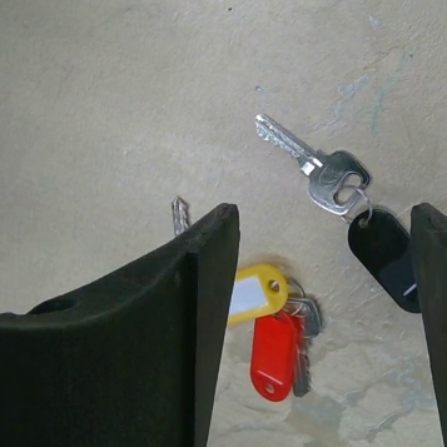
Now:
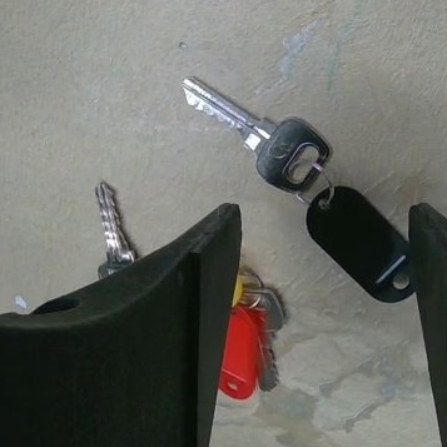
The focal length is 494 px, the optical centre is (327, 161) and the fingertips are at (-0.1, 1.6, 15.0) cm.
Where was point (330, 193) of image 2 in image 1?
[368, 214]
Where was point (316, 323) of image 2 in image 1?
[348, 333]
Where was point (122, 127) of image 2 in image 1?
[201, 152]
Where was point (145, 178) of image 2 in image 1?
[215, 196]
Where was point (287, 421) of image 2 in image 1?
[315, 428]
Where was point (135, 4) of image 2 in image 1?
[224, 55]
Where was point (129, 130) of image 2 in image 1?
[206, 155]
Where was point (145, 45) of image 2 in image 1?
[228, 87]
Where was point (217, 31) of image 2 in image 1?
[286, 79]
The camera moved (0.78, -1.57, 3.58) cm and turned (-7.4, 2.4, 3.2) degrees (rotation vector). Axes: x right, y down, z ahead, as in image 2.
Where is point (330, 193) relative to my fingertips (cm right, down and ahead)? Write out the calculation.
Same point in image 1: (368, 214)
Lens distortion: small
Without the rotation = (368, 214) rotated by (7.4, -2.4, -3.2) degrees = (348, 148)
Shift in y = 148 - 193 = -45 px
Pixels from centre = 148 - 161 = -13 px
Depth = (focal length × move down - pixels from centre × move ahead) / shift = (494 × (-1.57) - (-13) × 3.58) / (-45) = (-775.58 - (-46.54)) / (-45) = -729.04 / (-45) = 16.2 cm
Right of the camera = (x - centre x) × depth / focal length = (330 - 327) × 16.2 / 494 = 0.1 cm
Down from the camera = (y - centre y) × depth / focal length = (193 - 161) × 16.2 / 494 = 1.0 cm
Offset = (right, down, depth) - fingertips = (0.1, 1.0, 16.2) - (-0.1, 1.6, 15.0) = (0.2, -0.6, 1.2) cm
Would closing now pinch that exact spot? maybe
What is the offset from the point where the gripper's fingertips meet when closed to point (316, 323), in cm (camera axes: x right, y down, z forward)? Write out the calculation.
Same point in image 1: (348, 333)
Lens distortion: small
Without the rotation = (348, 333) rotated by (7.4, -2.4, -3.2) degrees = (334, 263)
Shift in y = 263 - 323 = -60 px
Pixels from centre = 263 - 161 = 102 px
Depth = (focal length × move down - pixels from centre × move ahead) / shift = (494 × (-1.57) - 102 × 3.58) / (-60) = (-775.58 - 365.16) / (-60) = -1140.74 / (-60) = 19.0 cm
Right of the camera = (x - centre x) × depth / focal length = (316 - 327) × 19.0 / 494 = -0.4 cm
Down from the camera = (y - centre y) × depth / focal length = (323 - 161) × 19.0 / 494 = 6.2 cm
Offset = (right, down, depth) - fingertips = (-0.4, 6.2, 19.0) - (-0.1, 1.6, 15.0) = (-0.3, 4.6, 4.0) cm
Would closing now pinch that exact spot? no
